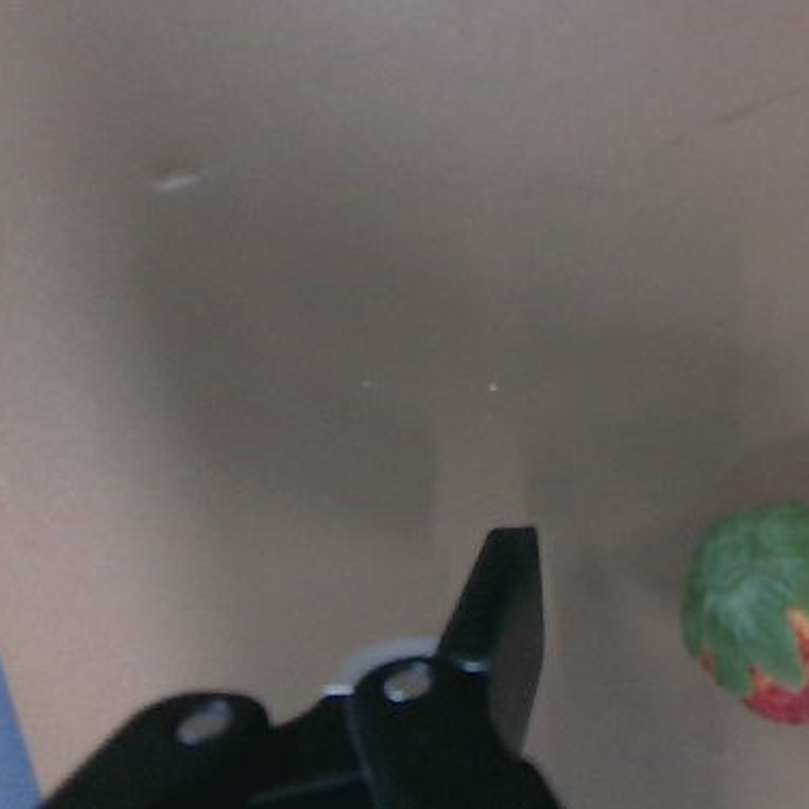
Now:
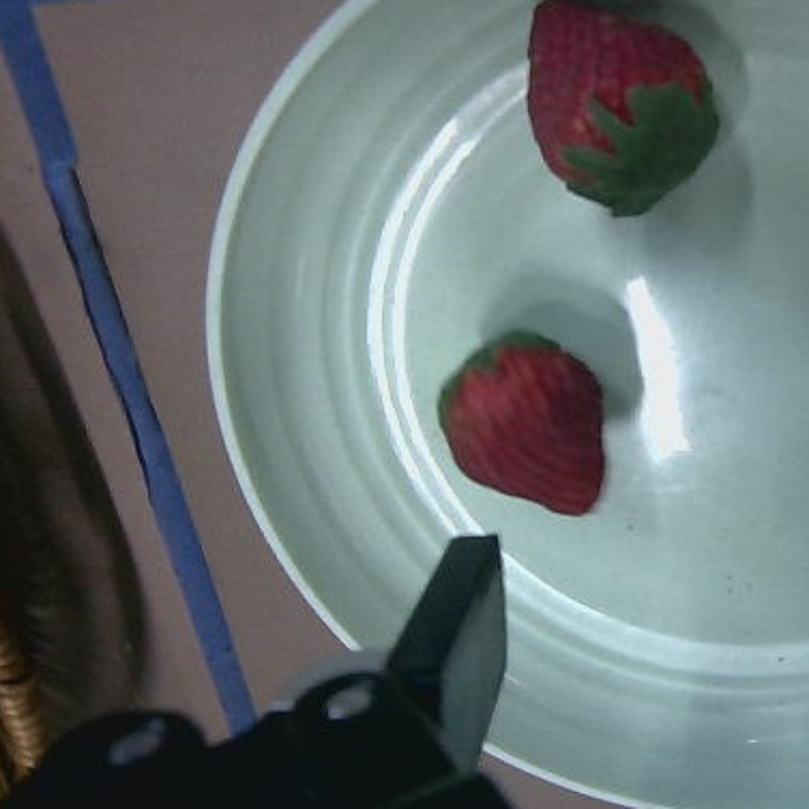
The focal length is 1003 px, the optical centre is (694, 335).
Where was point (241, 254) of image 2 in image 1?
out of view
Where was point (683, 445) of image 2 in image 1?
out of view
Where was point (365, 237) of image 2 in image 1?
out of view
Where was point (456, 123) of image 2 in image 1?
out of view
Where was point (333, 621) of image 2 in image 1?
out of view
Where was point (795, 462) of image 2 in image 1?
out of view
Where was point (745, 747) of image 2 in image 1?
out of view
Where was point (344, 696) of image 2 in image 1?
on the gripper
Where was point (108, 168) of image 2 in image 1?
out of view
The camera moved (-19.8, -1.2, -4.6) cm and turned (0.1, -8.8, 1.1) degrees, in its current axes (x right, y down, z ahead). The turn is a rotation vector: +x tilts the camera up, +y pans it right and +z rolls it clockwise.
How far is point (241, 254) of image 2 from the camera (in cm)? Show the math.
Same point in image 1: out of view, so can't triangulate
Estimated depth: about 20.5 cm
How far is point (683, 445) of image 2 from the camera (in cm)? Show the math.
Same point in image 1: out of view, so can't triangulate
Estimated depth: about 22.7 cm
